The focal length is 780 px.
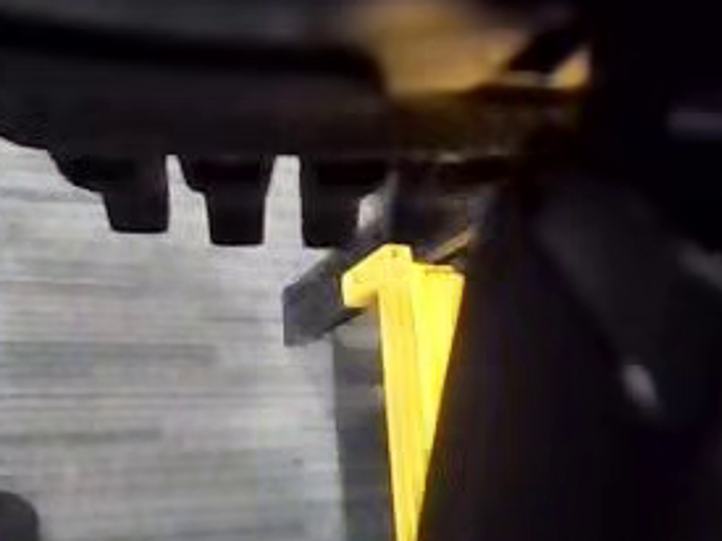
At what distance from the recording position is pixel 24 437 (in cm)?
58.0

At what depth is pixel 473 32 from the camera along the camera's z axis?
2.22 inches

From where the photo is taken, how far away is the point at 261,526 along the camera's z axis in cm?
64.8

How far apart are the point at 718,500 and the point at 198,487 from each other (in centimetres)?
62.5

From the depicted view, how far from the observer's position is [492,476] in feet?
0.21

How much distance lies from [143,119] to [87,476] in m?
0.58

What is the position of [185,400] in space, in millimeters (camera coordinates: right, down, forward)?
(-148, 110, 645)

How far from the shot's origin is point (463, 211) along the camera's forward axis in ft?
0.36

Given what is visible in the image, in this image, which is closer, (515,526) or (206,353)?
(515,526)

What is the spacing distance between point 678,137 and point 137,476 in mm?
613

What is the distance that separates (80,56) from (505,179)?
0.04 metres

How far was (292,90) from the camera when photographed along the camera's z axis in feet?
0.21

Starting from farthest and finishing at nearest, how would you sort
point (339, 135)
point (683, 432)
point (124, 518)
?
point (124, 518)
point (339, 135)
point (683, 432)

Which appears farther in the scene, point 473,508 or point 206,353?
point 206,353

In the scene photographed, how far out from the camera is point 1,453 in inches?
22.42

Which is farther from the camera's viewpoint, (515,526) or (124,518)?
(124,518)

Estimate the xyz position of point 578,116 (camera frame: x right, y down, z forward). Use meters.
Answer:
(0.017, -0.012, 0.064)

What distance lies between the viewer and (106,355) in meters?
0.62

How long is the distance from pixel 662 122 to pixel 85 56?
44 millimetres

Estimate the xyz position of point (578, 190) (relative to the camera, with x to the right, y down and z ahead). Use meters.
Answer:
(0.016, -0.006, 0.060)

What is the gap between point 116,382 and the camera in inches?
24.54

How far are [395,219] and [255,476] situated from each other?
22.48 inches

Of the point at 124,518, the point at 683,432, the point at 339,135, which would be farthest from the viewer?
the point at 124,518
